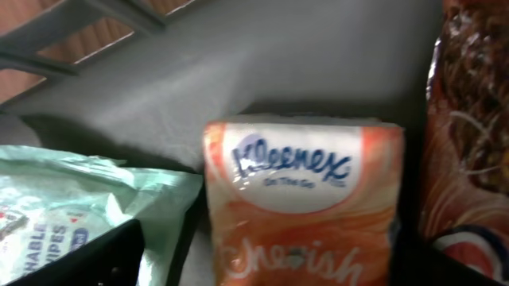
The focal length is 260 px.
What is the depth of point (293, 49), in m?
0.09
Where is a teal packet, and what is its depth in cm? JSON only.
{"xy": [71, 195], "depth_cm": 9.3}
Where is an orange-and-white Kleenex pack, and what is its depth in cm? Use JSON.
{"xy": [305, 171], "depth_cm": 6.9}
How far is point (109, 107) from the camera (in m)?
0.10
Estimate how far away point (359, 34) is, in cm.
8.4
